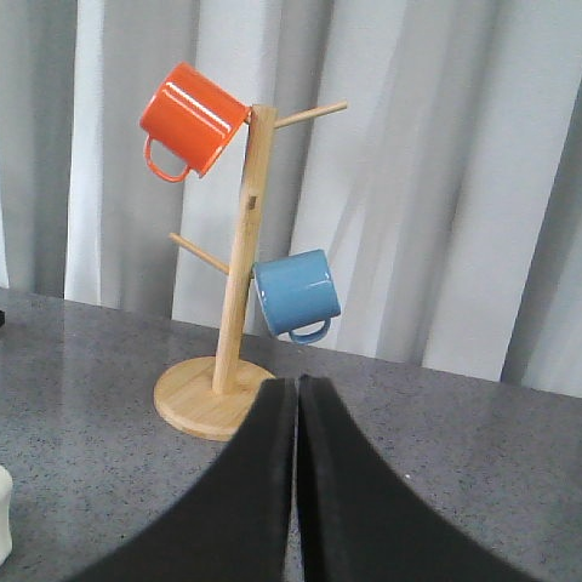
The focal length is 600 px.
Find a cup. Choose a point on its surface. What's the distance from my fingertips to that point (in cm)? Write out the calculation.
Where the fingertips would meet: at (309, 440), depth ≈ 11.7 cm
Cup: at (192, 115), depth ≈ 47.0 cm
Ahead = object depth − fingertip depth = 47.0 − 11.7 = 35.3 cm
Right of the fingertips ≈ -8.3 cm
Down from the fingertips ≈ -15.8 cm
Straight-line distance = √(ahead² + right² + down²) = √(35.3² + (-8.3)² + (-15.8)²) = 39.6 cm
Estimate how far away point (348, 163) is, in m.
0.642
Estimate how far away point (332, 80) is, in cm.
62.7
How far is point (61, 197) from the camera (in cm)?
73.1
